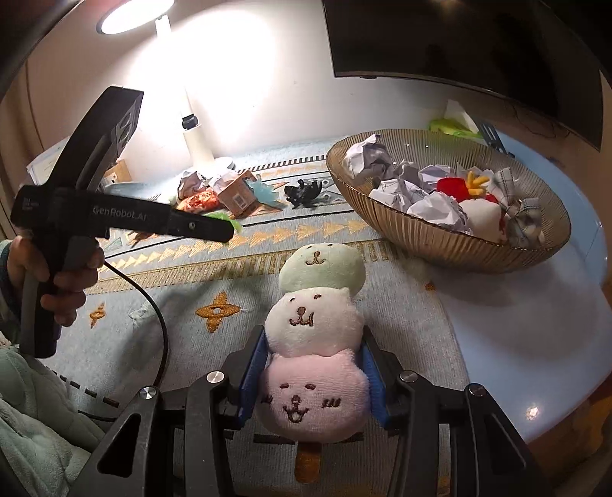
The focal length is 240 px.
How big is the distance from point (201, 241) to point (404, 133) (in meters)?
0.32

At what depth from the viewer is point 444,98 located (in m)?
0.38

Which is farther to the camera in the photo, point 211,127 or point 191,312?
point 211,127

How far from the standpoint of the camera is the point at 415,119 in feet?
1.40

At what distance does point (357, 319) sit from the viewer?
10.7cm

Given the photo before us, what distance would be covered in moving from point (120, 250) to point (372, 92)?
0.59 m

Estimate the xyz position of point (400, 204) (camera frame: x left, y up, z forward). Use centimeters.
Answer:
(-8.0, 5.6, 18.7)

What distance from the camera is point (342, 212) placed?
0.888ft

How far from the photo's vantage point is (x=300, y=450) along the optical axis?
7.4 cm

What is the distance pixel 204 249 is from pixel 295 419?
23.7 centimetres

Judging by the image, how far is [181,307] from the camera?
20.5 centimetres

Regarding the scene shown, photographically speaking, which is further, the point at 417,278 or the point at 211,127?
the point at 211,127

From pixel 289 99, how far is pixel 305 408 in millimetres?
546

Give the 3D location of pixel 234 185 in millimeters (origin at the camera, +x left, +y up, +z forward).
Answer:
(96, 111, 286)

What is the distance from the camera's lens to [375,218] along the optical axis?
0.528 ft

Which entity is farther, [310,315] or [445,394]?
[310,315]

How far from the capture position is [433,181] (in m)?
0.23

